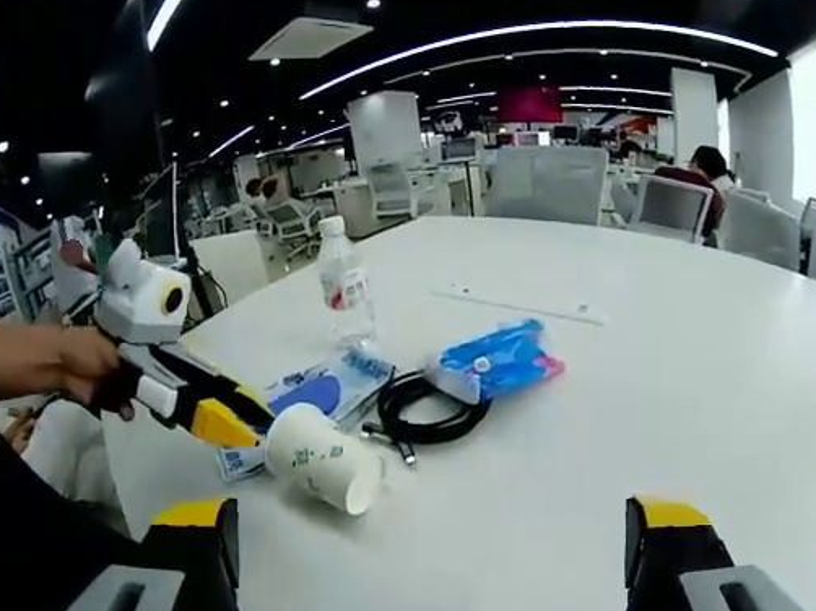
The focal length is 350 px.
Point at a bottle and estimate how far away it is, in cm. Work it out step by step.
Pixel: (347, 290)
Edge pixels: (323, 286), (366, 277)
Size in pixels = √((366 − 323)² + (286 − 277)²) = 44 px
Real size ≈ 5.7 cm
Depth = focal length × real size ÷ size in pixels = 350 × 5.7 ÷ 44 = 45.3 cm
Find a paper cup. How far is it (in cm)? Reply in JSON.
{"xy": [309, 452], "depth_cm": 24.4}
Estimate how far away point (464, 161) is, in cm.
388.5
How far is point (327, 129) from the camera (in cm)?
526.7
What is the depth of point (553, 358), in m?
0.380
